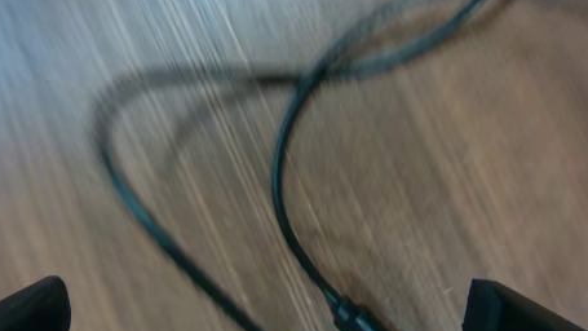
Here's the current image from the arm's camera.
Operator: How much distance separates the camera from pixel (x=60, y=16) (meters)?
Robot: about 0.149 meters
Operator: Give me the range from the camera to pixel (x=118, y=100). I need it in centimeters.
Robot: about 15.0 centimeters
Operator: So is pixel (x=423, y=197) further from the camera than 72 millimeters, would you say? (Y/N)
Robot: Y
